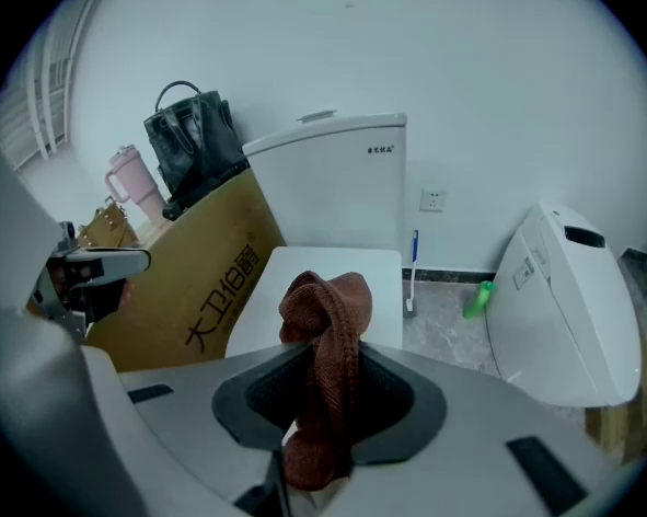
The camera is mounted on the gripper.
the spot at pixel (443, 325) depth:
0.596 m.
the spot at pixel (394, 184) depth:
0.301 m.
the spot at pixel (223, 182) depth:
0.406 m.
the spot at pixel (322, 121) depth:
0.255 m.
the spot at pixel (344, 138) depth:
0.265 m.
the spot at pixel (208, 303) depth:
0.388 m.
